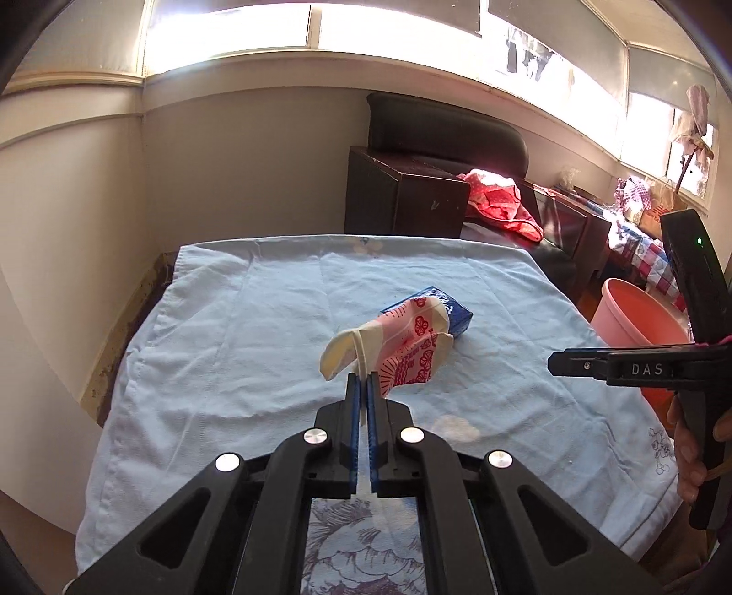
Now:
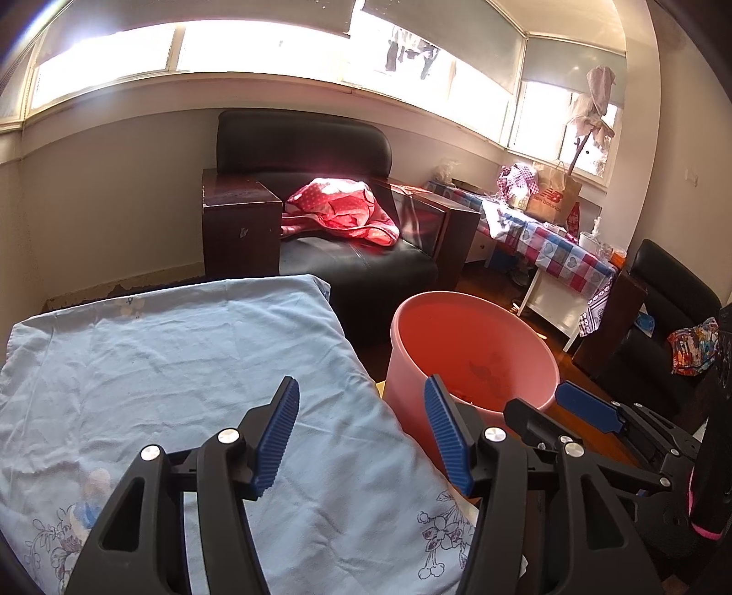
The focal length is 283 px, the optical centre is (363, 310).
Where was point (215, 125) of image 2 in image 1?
[364, 105]
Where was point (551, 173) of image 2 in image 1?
[661, 190]
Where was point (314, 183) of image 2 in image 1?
[474, 173]
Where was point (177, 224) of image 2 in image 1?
[319, 195]
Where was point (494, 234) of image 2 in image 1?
[613, 245]
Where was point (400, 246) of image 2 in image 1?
[543, 243]
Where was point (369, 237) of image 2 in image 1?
[521, 231]
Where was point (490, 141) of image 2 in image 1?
[606, 152]
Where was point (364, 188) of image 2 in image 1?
[513, 184]
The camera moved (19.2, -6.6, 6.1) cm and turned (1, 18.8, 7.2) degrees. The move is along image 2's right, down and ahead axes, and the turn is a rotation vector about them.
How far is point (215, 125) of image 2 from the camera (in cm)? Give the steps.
Match in image 1: (364, 105)
Lens distortion: too large to triangulate
Estimated depth: about 86.3 cm
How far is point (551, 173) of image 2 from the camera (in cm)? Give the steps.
Match in image 1: (661, 190)
Lens distortion: too large to triangulate
Estimated depth: about 132.6 cm
